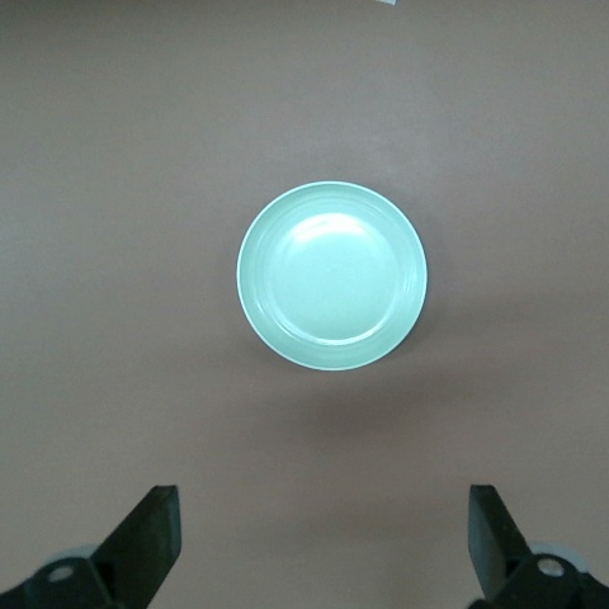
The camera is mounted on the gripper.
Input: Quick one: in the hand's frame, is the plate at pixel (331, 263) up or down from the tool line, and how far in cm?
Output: 8.0 centimeters up.
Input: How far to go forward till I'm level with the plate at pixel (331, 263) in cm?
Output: 36.9 centimeters.
